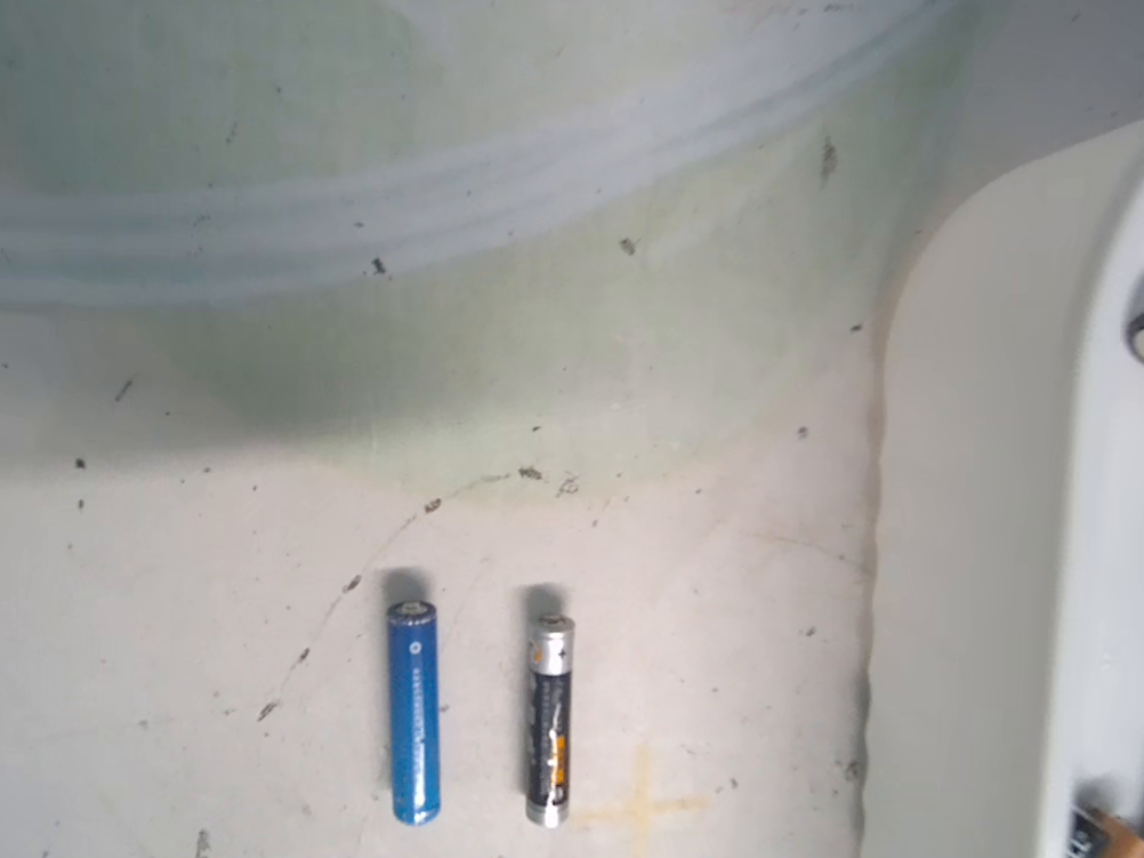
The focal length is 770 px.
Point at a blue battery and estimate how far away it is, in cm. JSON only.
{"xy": [415, 715], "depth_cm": 15.7}
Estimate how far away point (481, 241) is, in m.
0.15
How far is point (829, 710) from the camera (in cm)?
18.5
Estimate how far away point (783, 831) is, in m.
0.19
